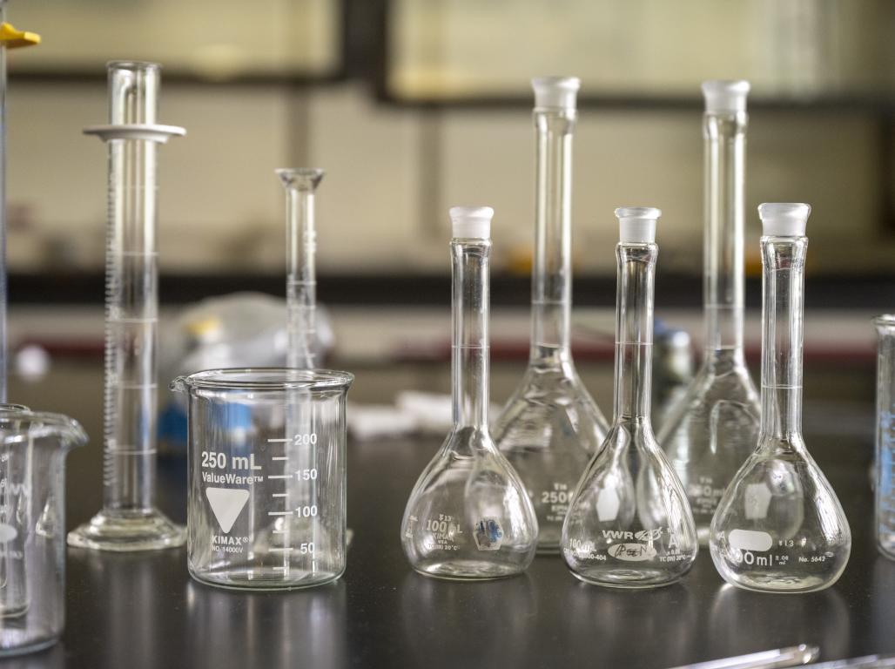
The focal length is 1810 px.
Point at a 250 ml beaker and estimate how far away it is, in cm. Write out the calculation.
Location: (265, 477)
Opposite edges: (265, 370), (265, 588)
Size in pixels = 588 - 370 = 218 px
True size ≈ 9.4 cm
Distance = focal length × true size / size in pixels = 1810 × 9.4 / 218 = 78.0 cm
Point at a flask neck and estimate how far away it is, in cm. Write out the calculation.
Location: (552, 237)
Opposite edges: (550, 361), (554, 110)
Size in pixels = √((554 - 550)² + (361 - 110)²) = 251 px
True size ≈ 12.1 cm
Distance = focal length × true size / size in pixels = 1810 × 12.1 / 251 = 87.3 cm
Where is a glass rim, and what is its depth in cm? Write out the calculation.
Location: (268, 383)
Opposite edges: (176, 380), (353, 378)
Size in pixels = √((353 - 176)² + (380 - 378)²) = 177 px
True size ≈ 7.9 cm
Distance = focal length × true size / size in pixels = 1810 × 7.9 / 177 = 80.8 cm
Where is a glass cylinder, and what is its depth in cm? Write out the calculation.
Location: (130, 319)
Opposite edges: (130, 548), (133, 64)
Size in pixels = √((133 - 130)² + (548 - 64)²) = 484 px
True size ≈ 23.2 cm
Distance = focal length × true size / size in pixels = 1810 × 23.2 / 484 = 86.8 cm
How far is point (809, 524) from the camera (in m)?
0.760
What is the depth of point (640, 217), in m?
0.768
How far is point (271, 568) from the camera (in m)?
0.776
